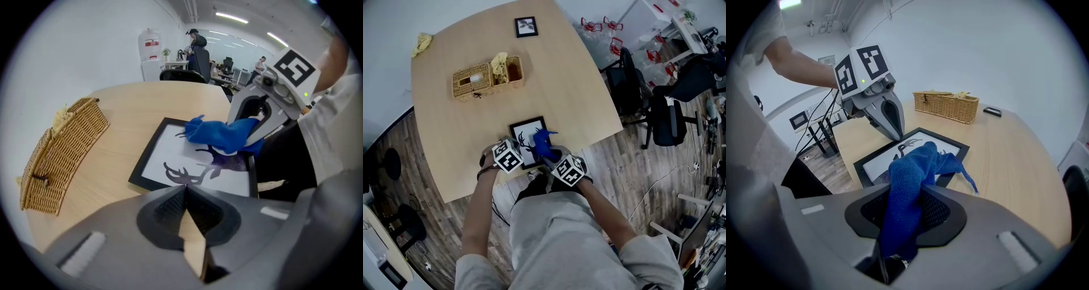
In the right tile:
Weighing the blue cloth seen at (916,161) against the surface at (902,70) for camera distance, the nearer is the blue cloth seen at (916,161).
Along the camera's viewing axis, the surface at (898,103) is 200 millimeters out.
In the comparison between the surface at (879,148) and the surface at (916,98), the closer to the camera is the surface at (879,148).
